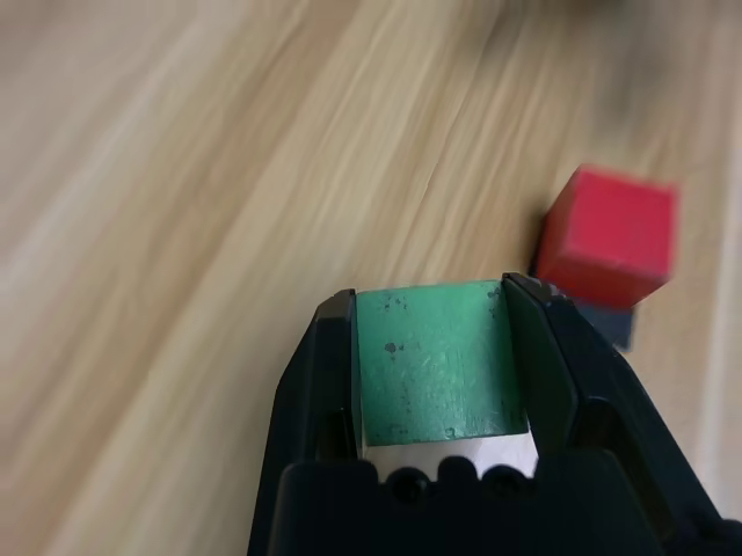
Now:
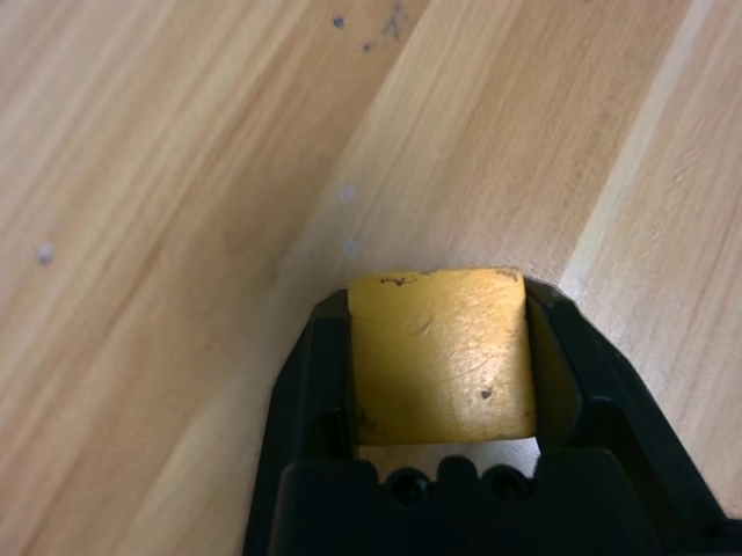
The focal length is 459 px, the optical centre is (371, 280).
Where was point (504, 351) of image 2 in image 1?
moved
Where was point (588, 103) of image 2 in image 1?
hidden
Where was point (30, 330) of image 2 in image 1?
out of view
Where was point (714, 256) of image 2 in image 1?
out of view
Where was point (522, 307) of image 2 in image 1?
moved
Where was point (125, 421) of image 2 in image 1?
out of view
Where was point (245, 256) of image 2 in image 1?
out of view
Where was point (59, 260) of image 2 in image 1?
out of view
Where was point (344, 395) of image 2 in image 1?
on the gripper
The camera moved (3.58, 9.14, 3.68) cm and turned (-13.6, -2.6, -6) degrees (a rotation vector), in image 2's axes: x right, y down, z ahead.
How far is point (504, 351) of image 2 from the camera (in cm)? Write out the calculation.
Same point in image 1: it moved, so can't triangulate
Depth ≈ 10.5 cm
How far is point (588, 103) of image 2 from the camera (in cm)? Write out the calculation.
Same point in image 1: hidden, so can't triangulate
Depth ≈ 14.9 cm
